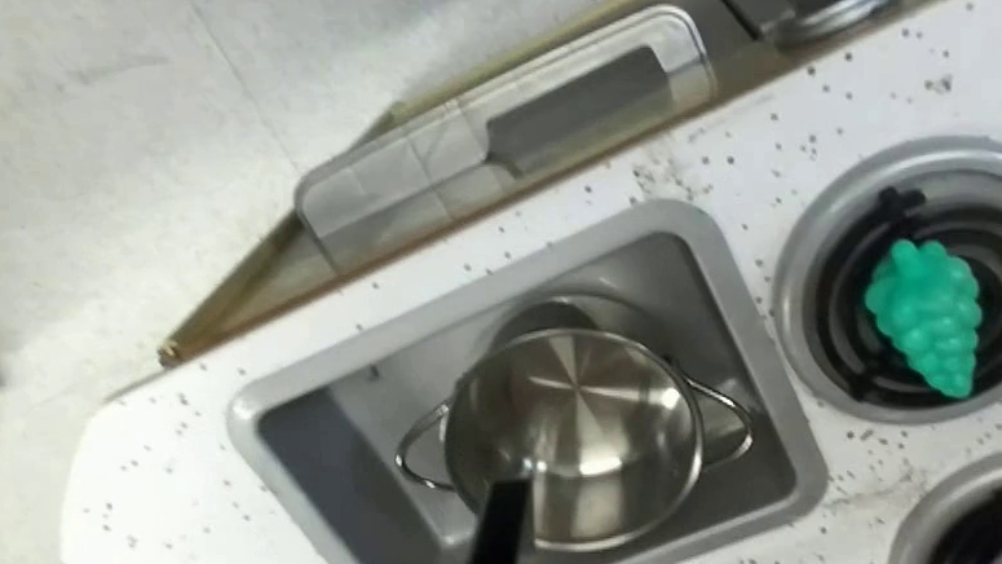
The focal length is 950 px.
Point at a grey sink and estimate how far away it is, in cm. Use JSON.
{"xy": [803, 477], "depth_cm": 47.2}
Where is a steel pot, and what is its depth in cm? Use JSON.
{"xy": [578, 431], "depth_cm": 50.9}
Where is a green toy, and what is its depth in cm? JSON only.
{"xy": [931, 316], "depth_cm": 37.2}
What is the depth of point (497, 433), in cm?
50.3
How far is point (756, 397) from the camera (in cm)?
46.2
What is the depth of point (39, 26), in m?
0.92
